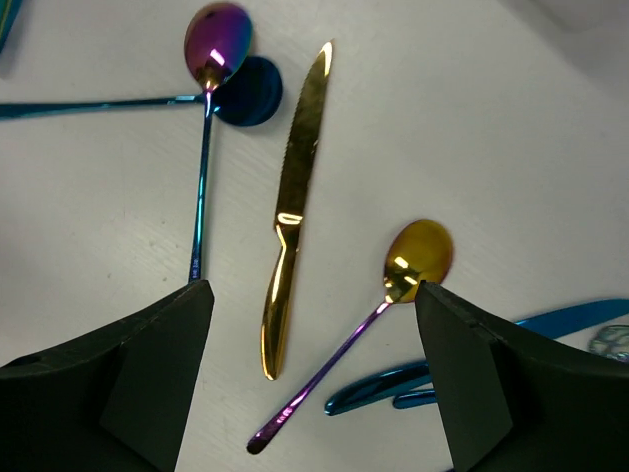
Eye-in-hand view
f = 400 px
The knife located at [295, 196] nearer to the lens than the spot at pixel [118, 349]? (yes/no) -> No.
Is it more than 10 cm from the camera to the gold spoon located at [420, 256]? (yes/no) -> Yes.
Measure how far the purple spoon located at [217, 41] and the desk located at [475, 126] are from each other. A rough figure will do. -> Somewhere around 16 cm.
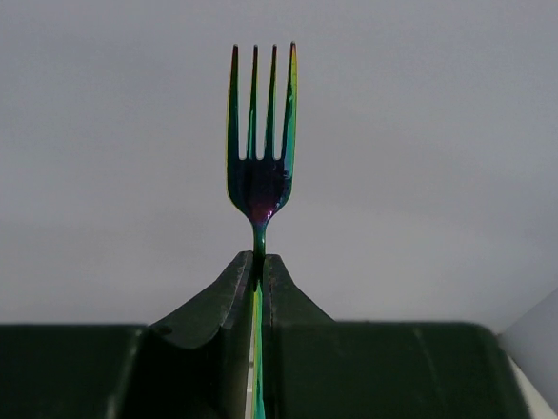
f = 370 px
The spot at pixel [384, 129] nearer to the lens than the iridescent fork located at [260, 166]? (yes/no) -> No.
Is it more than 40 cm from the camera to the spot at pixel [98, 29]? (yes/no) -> No.
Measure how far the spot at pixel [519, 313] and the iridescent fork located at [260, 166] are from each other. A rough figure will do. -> Somewhere around 73 cm.
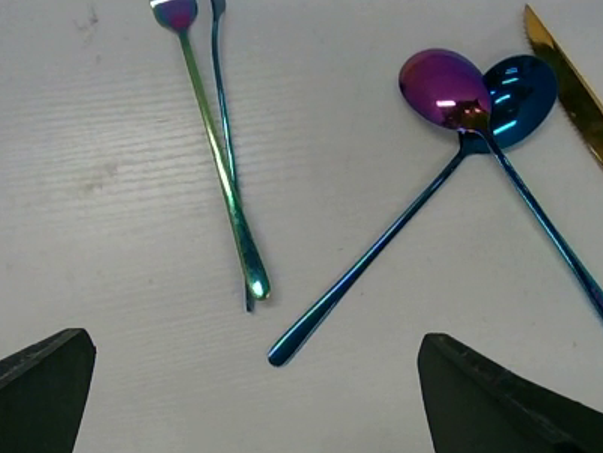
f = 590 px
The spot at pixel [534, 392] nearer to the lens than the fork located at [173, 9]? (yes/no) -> Yes.
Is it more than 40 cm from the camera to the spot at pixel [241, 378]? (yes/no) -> No.
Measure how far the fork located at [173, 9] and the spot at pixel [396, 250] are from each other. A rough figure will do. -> Somewhere around 17 cm.
